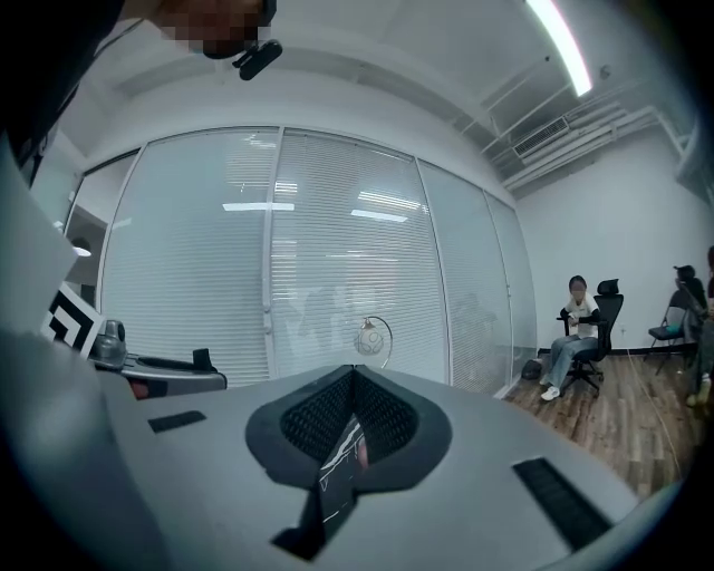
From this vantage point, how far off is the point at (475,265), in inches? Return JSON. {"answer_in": 50.7}
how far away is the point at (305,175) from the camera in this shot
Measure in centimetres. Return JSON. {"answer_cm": 90.4}
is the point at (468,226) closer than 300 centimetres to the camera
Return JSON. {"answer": true}
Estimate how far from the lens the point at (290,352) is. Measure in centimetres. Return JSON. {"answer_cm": 73.2}
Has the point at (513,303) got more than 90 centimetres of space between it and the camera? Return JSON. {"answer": true}
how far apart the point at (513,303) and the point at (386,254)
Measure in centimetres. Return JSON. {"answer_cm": 167.7}
